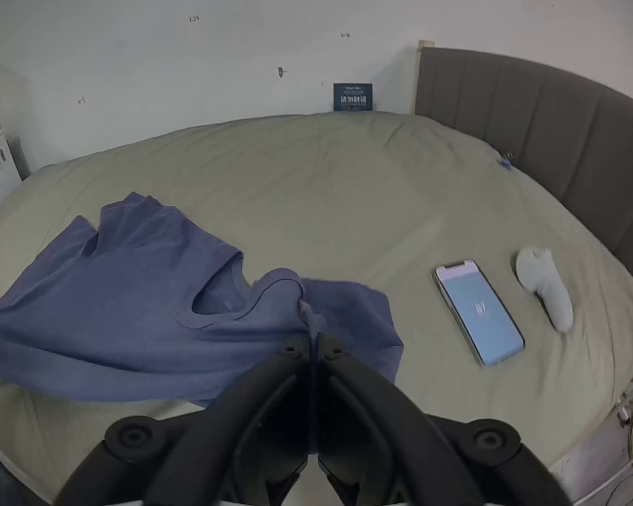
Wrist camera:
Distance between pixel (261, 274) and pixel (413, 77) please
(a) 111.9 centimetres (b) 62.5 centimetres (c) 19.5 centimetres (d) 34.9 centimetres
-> a
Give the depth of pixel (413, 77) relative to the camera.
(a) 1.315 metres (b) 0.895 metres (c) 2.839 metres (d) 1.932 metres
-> b
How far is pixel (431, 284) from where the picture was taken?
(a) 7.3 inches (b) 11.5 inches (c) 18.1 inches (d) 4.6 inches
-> b
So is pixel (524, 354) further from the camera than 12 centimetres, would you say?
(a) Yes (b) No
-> a
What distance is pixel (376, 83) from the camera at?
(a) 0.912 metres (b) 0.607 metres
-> a
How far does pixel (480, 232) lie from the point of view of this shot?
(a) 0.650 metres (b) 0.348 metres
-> b
